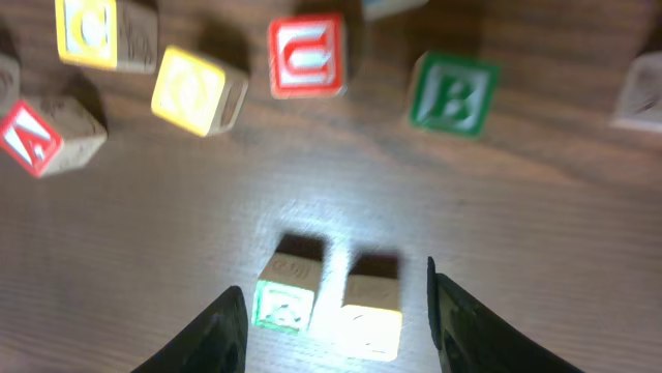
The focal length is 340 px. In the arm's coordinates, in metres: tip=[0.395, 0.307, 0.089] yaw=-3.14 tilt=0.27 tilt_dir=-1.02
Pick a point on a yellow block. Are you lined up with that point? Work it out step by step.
Yellow block: at (86, 17)
Spot straight below the gripper: (352, 214)
Gap right in the picture ≈ -0.117 m
Gap up in the picture ≈ 0.095 m
Picture right, in the arm's axes = (cos(yaw), sin(yaw)) = (cos(-3.14), sin(-3.14)) = (-1.000, -0.002)
Picture up, in the arm's axes = (-sin(yaw), cos(yaw)) = (0.002, -1.000)
Move = gap right × picture right + gap up × picture up = -0.117 × (-1.000, -0.002) + 0.095 × (0.002, -1.000) = (0.117, -0.095) m
New position = tip + move = (0.395, 0.307) + (0.117, -0.095) = (0.512, 0.212) m
Length of the move = √(0.117² + (-0.095)²) = 0.151 m
Lined up (within 0.02 m)? 0.151 ≥ 0.02, so no
